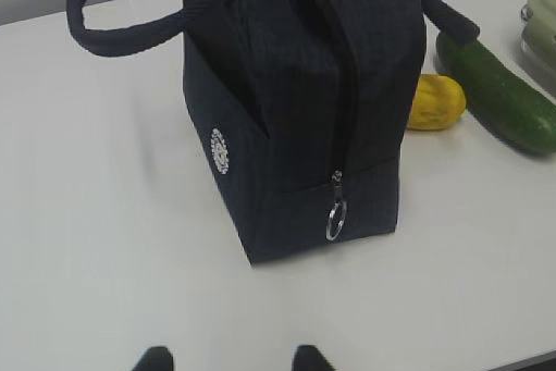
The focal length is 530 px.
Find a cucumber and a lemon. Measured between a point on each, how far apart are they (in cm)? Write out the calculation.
Cucumber: at (504, 93), depth ≈ 46.1 cm
Lemon: at (436, 103), depth ≈ 45.6 cm
Difference in the image plane ≈ 6.0 cm
Depth difference = 46.1 − 45.6 = 0.5 cm
Distance = √(difference in the image plane² + depth difference²) = √(6.0² + 0.5²) = 6.0 cm
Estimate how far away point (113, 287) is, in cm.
41.6
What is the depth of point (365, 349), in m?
0.366
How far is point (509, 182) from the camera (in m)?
0.442
